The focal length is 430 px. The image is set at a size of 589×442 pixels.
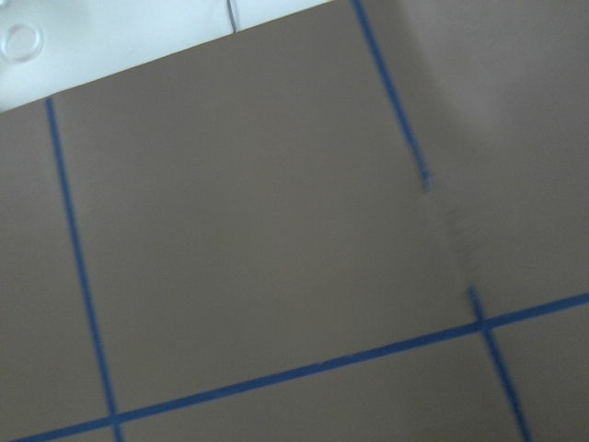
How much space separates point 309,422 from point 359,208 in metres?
0.223

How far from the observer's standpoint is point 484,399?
409 millimetres

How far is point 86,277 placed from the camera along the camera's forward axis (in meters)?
0.480

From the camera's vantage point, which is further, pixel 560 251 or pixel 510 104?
pixel 510 104

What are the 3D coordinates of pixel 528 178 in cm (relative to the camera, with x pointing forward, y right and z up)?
(43.2, 23.6, 4.6)

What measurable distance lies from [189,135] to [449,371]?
0.372 metres

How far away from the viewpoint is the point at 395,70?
0.467 meters

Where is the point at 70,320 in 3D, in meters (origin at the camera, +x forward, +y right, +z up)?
(0.480, -0.252, -0.109)

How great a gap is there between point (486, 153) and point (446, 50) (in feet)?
0.401

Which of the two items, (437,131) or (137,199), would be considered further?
(137,199)

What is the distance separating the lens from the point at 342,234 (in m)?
0.450

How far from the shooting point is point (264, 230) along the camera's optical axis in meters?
0.462

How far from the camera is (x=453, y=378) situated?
0.416 meters

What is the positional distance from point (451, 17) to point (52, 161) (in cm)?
48.4

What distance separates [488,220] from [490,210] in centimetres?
1.1

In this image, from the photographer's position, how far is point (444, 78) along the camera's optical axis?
1.507ft

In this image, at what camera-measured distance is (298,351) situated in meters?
0.439

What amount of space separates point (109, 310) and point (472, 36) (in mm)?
498

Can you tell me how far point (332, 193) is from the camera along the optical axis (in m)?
0.458

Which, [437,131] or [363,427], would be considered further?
[437,131]

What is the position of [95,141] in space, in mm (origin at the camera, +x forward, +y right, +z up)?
(504, -235, 97)
